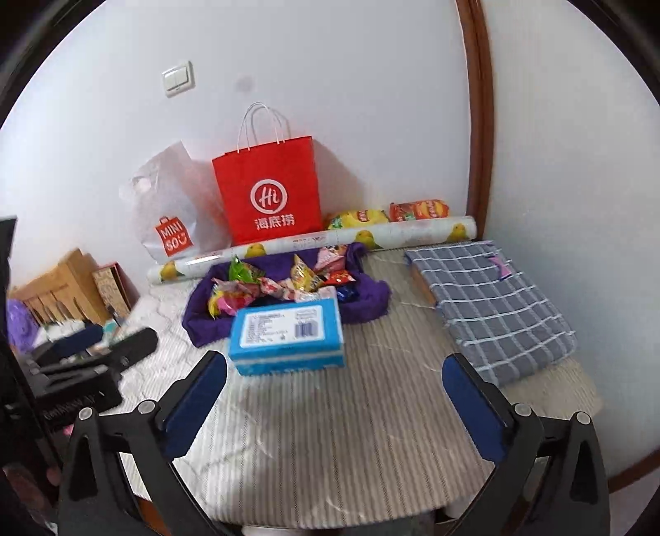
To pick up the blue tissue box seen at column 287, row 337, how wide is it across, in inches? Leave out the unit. 3.8
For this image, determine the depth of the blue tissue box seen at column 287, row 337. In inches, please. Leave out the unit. 12.5
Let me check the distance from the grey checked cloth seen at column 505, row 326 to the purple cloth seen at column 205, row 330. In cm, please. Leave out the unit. 49.2
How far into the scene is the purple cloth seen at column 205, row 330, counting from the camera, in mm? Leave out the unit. 386
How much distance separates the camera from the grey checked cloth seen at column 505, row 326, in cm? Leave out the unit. 33.0
